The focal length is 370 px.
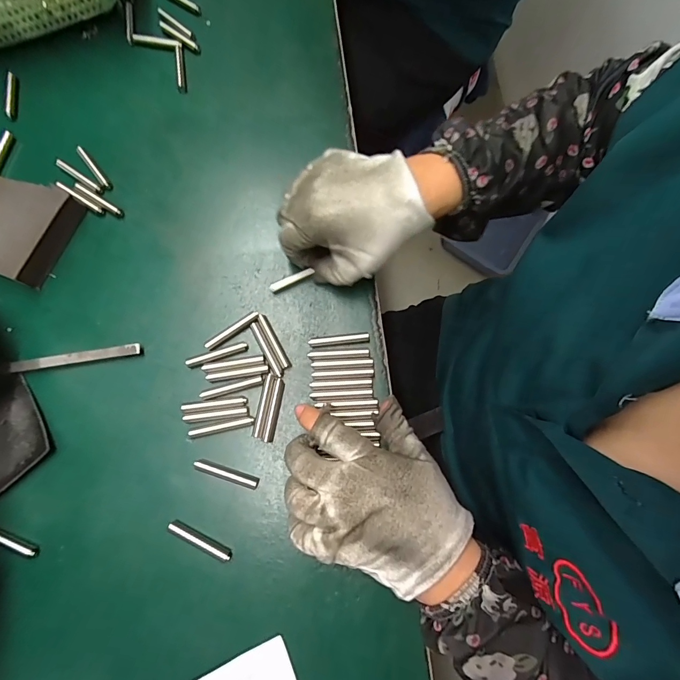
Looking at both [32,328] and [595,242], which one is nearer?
[595,242]

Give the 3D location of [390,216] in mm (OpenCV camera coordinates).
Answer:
(34, -83, 247)

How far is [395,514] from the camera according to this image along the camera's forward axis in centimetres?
22.9

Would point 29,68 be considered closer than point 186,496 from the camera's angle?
No

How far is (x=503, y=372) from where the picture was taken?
0.256 m

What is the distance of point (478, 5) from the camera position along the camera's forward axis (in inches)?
21.10

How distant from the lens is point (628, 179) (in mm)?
202

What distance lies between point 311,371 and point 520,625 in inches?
8.19

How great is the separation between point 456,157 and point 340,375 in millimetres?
177

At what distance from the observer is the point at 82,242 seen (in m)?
0.321

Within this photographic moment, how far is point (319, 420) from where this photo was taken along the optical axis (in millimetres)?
252

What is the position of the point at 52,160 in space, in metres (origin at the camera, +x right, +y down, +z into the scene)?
(-0.258, -0.162, 0.332)

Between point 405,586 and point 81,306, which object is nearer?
point 405,586

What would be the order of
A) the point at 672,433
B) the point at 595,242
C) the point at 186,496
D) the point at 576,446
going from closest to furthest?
the point at 672,433
the point at 576,446
the point at 595,242
the point at 186,496

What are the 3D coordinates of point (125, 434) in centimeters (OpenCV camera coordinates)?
(-16.7, 7.4, 28.8)

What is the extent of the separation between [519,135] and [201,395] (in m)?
0.304

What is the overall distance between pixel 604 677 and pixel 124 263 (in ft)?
1.367

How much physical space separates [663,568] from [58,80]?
568 millimetres

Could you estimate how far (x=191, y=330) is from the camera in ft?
0.980

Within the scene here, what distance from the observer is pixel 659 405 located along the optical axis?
16.9 cm

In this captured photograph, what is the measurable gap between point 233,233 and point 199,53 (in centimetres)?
20.3

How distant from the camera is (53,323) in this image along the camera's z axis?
300 mm

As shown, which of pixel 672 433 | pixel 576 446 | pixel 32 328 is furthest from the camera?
pixel 32 328
